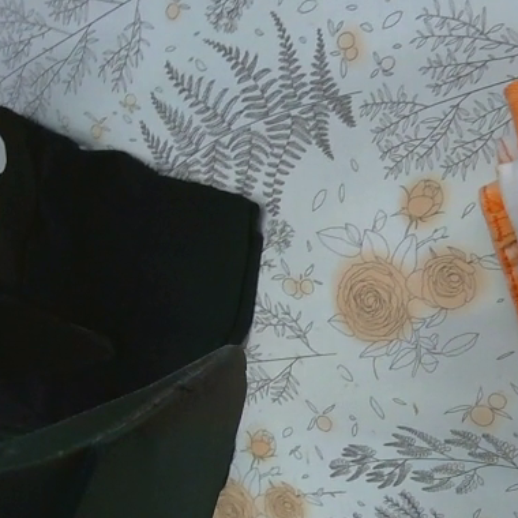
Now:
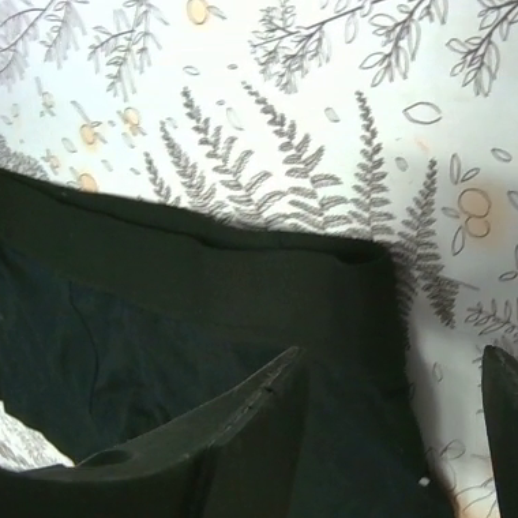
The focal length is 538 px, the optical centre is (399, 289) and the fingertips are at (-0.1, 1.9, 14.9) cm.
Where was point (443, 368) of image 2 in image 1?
[357, 159]
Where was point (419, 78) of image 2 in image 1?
out of view
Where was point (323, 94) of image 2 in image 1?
[252, 23]
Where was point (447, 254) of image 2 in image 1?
[339, 79]
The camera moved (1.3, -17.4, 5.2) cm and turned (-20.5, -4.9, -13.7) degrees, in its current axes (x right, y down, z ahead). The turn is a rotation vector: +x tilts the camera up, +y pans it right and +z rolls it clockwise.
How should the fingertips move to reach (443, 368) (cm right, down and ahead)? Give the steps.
In image 1: (357, 159)
Lens distortion: small
With the camera's turn undone = (357, 159) rotated by (20.5, 4.9, 13.7) degrees = (463, -75)
Shift in y = -75 − 368 = -443 px
Pixels from centre = -75 − 289 = -364 px
Depth = (focal length × move down − pixels from centre × move ahead) ÷ shift = (538 × (-17.4) − (-364) × 5.2) ÷ (-443) = (-9361.2 − (-1892.8)) ÷ (-443) = -7468.4 ÷ (-443) = 16.9 cm
Right of the camera = (x − centre x) × depth ÷ focal length = (443 − 399) × 16.9 ÷ 538 = 1.4 cm
Down from the camera = (y − centre y) × depth ÷ focal length = (368 − 289) × 16.9 ÷ 538 = 2.5 cm
From the fingertips = (right, down, depth) − fingertips = (1.4, 2.5, 16.9) − (-0.1, 1.9, 14.9) = (1.5, 0.6, 2.0) cm
Is that point where the fingertips would close? no
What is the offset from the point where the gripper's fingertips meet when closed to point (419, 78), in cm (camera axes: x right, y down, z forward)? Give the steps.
In image 1: out of view, so can't triangulate
Depth by eye ≈ 13.5 cm
Right of the camera = (x − centre x) × depth ÷ focal length = (419 − 399) × 13.5 ÷ 538 = 0.5 cm
Down from the camera = (y − centre y) × depth ÷ focal length = (78 − 289) × 13.5 ÷ 538 = -5.3 cm
From the fingertips = (right, down, depth) − fingertips = (0.5, -5.3, 13.5) − (-0.1, 1.9, 14.9) = (0.6, -7.2, -1.4) cm
Is that point where the fingertips would close? no
